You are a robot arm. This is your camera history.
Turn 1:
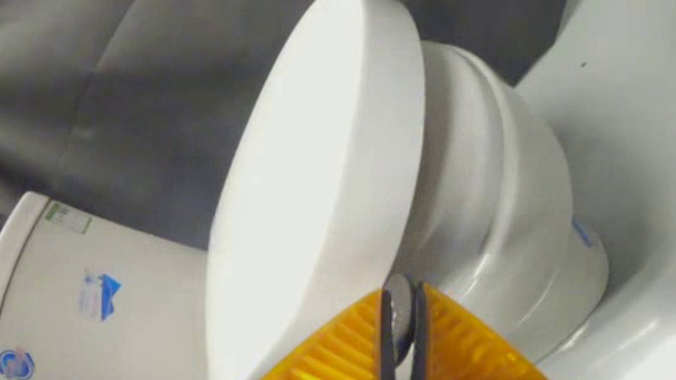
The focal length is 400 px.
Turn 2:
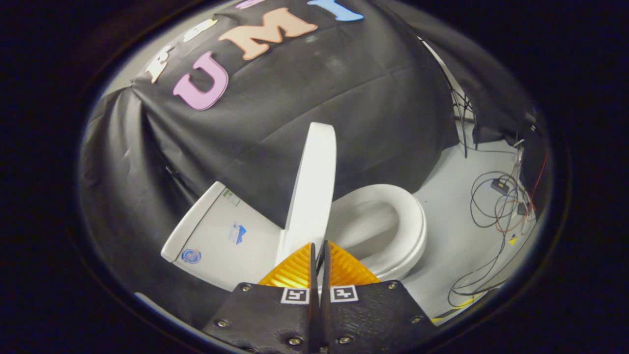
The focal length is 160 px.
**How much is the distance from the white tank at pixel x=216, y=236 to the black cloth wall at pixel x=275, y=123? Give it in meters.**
0.537 m

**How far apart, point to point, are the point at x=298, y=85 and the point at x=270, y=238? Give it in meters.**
0.677 m

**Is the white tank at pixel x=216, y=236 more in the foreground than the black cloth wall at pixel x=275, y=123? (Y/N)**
Y

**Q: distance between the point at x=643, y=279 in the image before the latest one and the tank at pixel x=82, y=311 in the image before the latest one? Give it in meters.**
0.672 m

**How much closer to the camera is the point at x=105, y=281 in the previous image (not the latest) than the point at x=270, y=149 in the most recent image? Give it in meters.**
0.234 m

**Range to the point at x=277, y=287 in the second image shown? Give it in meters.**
0.066 m

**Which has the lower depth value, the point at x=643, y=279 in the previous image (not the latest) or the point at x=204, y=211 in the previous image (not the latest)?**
the point at x=643, y=279 in the previous image (not the latest)

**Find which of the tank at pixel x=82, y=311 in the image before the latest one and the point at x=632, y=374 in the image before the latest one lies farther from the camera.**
the tank at pixel x=82, y=311 in the image before the latest one

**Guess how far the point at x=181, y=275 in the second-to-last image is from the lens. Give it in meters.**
0.529 m

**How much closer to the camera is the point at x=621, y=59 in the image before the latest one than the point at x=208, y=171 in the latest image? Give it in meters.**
0.168 m

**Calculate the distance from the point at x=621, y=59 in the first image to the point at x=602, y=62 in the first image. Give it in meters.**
0.039 m

